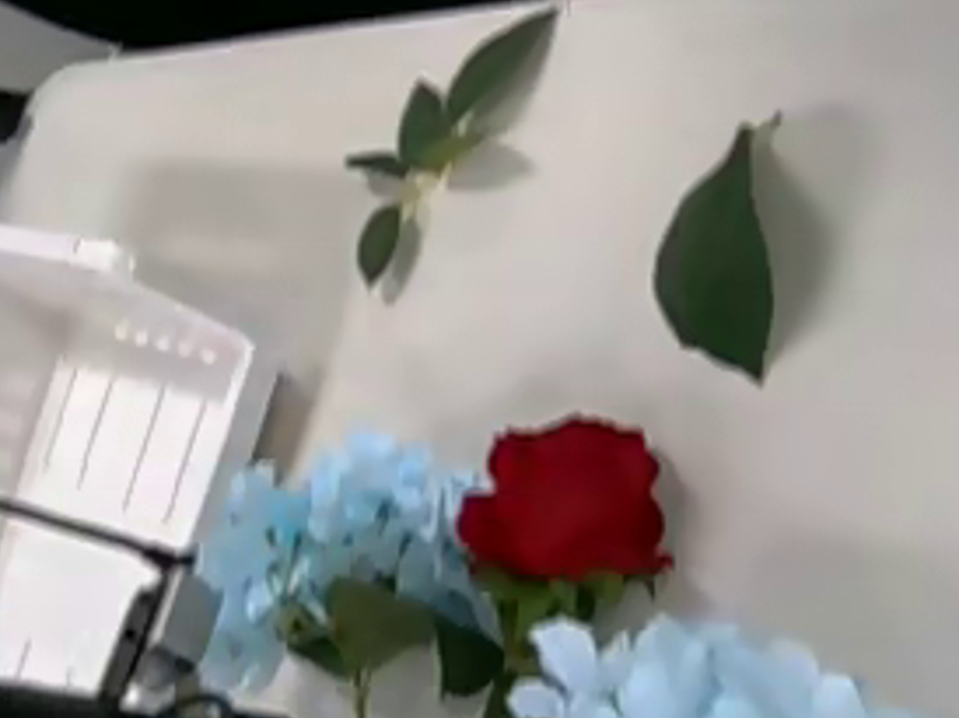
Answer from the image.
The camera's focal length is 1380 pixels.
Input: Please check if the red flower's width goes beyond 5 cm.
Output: Yes.
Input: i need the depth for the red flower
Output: 52.9 cm.
